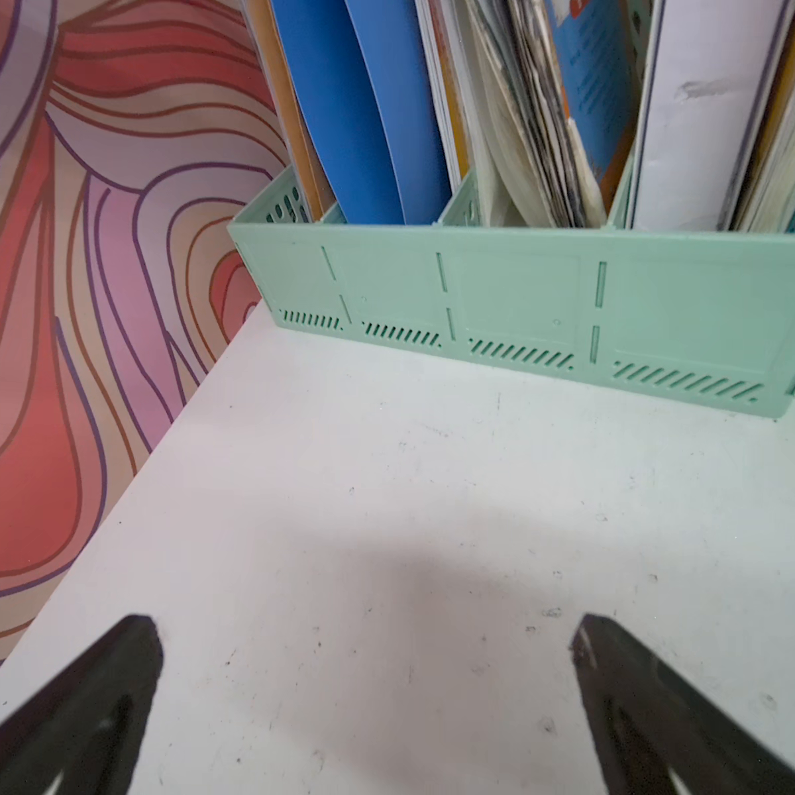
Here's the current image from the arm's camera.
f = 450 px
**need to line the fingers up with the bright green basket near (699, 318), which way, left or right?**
Right

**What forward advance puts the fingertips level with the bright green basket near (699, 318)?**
12.5 centimetres

